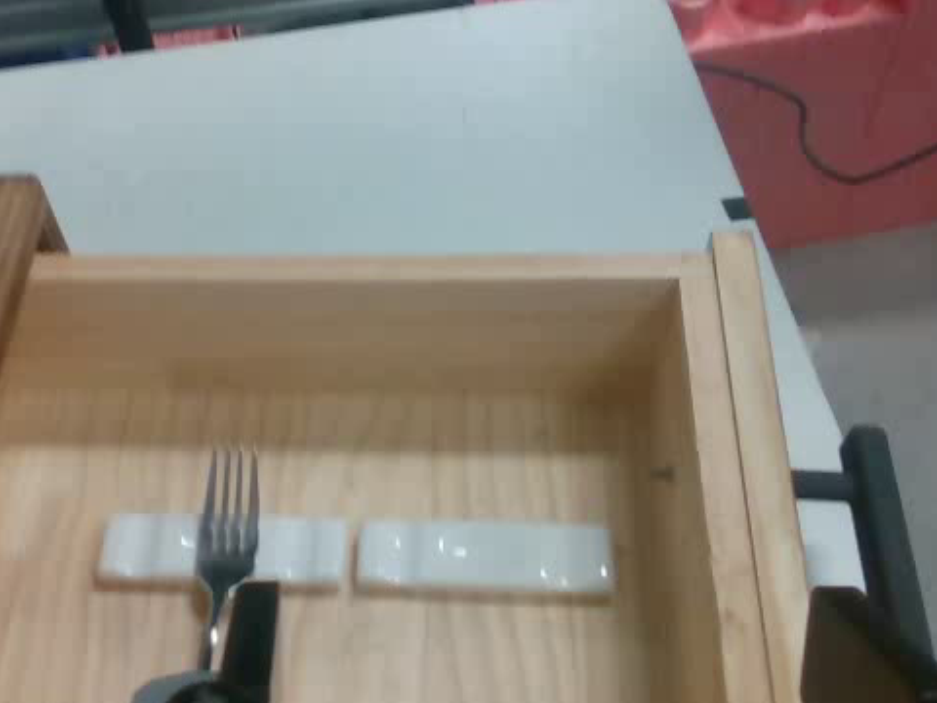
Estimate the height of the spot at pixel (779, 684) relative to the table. It's 8.2 cm up.
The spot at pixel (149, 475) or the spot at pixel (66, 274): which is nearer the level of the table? It's the spot at pixel (149, 475).
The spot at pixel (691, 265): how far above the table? Its height is 9.3 cm.
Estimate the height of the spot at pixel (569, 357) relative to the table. Its height is 3.2 cm.
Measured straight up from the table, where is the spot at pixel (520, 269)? Its height is 8.9 cm.
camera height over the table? It's 45.9 cm up.
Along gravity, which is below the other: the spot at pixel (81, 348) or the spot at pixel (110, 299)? It's the spot at pixel (81, 348).
